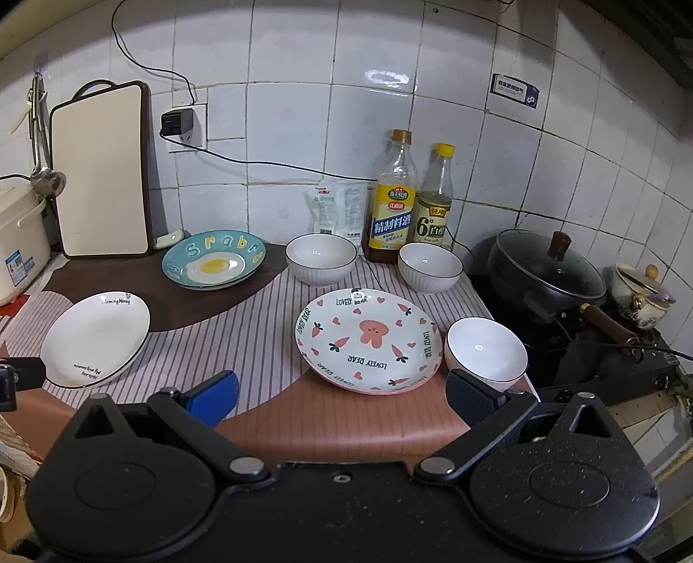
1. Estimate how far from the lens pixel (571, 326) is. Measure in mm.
478 millimeters
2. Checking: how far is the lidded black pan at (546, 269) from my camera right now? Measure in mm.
502 millimeters
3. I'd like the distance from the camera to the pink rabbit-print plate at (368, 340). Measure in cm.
46.2 centimeters
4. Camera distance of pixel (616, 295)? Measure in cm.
67.5 centimeters
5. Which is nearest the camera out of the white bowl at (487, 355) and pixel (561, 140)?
the white bowl at (487, 355)
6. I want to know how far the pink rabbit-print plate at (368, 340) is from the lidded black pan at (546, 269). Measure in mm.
356 millimeters
